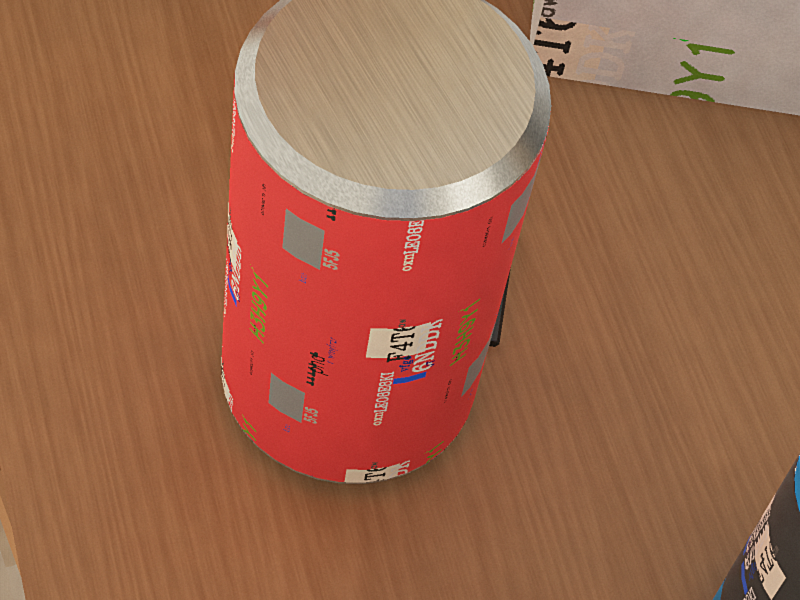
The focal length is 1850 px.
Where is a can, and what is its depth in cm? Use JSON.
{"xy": [373, 225], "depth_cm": 36.7}
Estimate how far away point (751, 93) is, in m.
0.54
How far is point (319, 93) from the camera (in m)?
0.38
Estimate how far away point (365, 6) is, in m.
0.39
